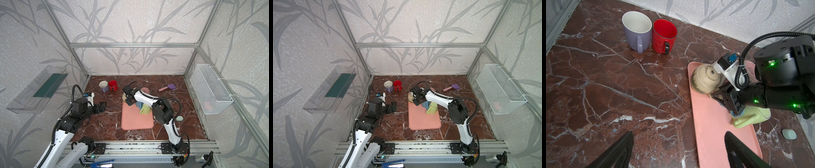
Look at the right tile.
> Along the approach direction, how far is the green mug at [756, 116] past the fingertips in mm? Leave out the unit.
165
> The green mug at [756, 116] sideways from the fingers: how far in mm? Leave out the unit. Positive means right.
253
